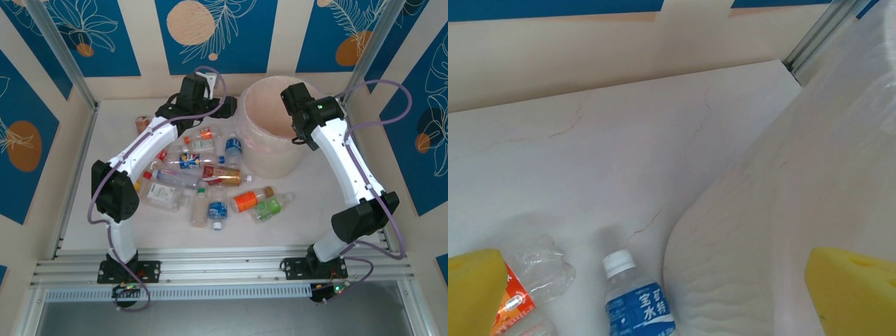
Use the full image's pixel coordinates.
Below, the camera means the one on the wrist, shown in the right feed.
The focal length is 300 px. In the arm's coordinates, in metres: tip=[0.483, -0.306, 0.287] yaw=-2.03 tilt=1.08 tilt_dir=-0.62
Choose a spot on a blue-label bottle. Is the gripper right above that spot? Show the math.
Blue-label bottle: at (635, 305)
Where the gripper would land: (582, 328)
Error right in the picture ≈ 0.041 m
Error up in the picture ≈ 0.015 m
Picture right, in the arm's axes = (cos(yaw), sin(yaw)) = (cos(-2.03), sin(-2.03)) = (-0.443, -0.896)
Picture up, in the arm's axes = (-sin(yaw), cos(yaw)) = (0.896, -0.443)
Move = error right × picture right + error up × picture up = 0.041 × (-0.443, -0.896) + 0.015 × (0.896, -0.443) = (-0.005, -0.043) m
Target = tip + move = (0.483, -0.306) + (-0.005, -0.043) = (0.478, -0.349) m
Distance to move = √((-0.005)² + (-0.043)²) = 0.043 m
Lined up (within 0.02 m)? 0.043 ≥ 0.02, so no
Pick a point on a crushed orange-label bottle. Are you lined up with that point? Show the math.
Crushed orange-label bottle: at (531, 278)
Where the gripper would land: (582, 328)
Error right in the picture ≈ -0.054 m
Error up in the picture ≈ 0.035 m
Picture right, in the arm's axes = (cos(yaw), sin(yaw)) = (cos(-2.03), sin(-2.03)) = (-0.443, -0.896)
Picture up, in the arm's axes = (-sin(yaw), cos(yaw)) = (0.896, -0.443)
Move = error right × picture right + error up × picture up = -0.054 × (-0.443, -0.896) + 0.035 × (0.896, -0.443) = (0.055, 0.033) m
Target = tip + move = (0.483, -0.306) + (0.055, 0.033) = (0.538, -0.273) m
Distance to move = √(0.055² + 0.033²) = 0.064 m
Lined up (within 0.02 m)? 0.064 ≥ 0.02, so no
